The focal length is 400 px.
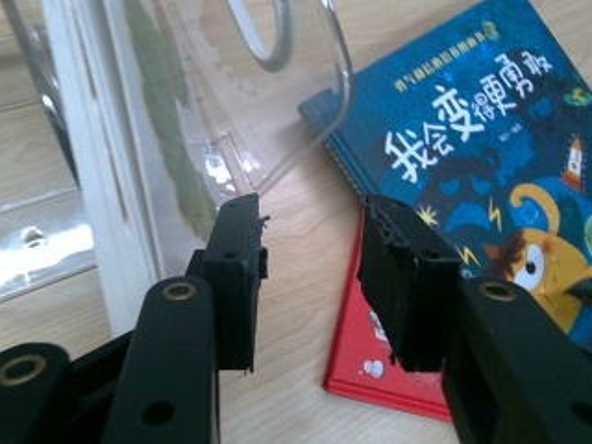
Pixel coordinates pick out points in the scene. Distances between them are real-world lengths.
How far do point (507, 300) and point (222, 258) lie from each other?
5.1 cm

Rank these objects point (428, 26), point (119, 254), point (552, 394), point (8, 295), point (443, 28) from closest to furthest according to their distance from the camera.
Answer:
point (552, 394) < point (119, 254) < point (8, 295) < point (443, 28) < point (428, 26)

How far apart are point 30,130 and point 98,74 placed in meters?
0.145

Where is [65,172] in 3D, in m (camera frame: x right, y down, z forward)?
(-0.130, -0.028, 0.218)

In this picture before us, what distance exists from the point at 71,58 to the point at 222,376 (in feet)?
0.589

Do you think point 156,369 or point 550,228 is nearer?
point 156,369

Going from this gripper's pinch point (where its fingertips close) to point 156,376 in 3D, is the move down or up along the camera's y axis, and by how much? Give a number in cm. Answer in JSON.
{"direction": "down", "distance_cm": 1.9}

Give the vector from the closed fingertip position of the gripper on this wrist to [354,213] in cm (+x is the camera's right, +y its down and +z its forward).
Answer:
(3.5, -0.7, 15.9)

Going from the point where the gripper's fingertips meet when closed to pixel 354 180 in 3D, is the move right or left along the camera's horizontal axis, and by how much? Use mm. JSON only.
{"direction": "right", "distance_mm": 31}

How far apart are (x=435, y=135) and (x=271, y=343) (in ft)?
0.552

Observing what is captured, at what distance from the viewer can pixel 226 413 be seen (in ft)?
0.730

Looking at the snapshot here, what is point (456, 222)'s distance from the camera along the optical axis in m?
0.259

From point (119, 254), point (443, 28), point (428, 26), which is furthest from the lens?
point (428, 26)

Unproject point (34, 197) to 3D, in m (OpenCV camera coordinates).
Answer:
(-0.143, -0.014, 0.211)

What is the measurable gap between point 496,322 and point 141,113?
101 millimetres

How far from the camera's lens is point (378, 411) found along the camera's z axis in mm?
251

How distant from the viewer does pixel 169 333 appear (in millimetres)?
61

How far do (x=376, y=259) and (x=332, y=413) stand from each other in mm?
179

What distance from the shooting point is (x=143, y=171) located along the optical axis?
105 mm

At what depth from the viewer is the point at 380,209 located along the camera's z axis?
0.331ft

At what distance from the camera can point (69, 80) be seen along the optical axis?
10.6 centimetres

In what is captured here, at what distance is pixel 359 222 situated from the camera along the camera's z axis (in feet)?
0.887

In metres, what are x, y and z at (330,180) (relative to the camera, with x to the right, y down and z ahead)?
(0.022, -0.028, 0.270)

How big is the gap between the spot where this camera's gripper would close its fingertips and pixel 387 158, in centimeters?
15.6

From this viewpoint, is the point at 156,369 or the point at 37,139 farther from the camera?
the point at 37,139

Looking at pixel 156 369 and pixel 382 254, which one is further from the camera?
pixel 382 254

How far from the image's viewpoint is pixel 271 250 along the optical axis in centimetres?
24.8
